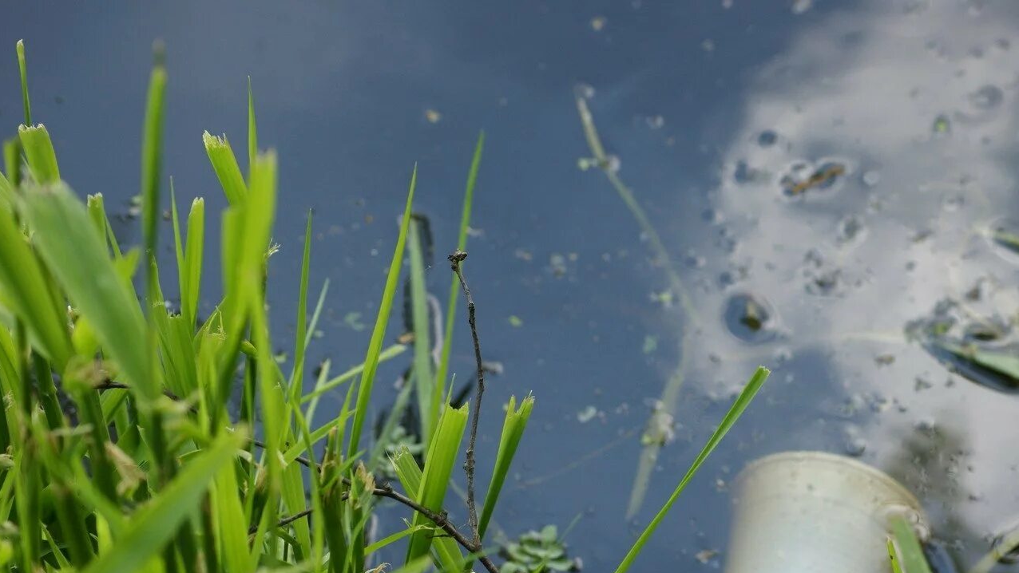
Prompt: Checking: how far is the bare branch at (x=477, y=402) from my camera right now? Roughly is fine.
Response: 637 mm

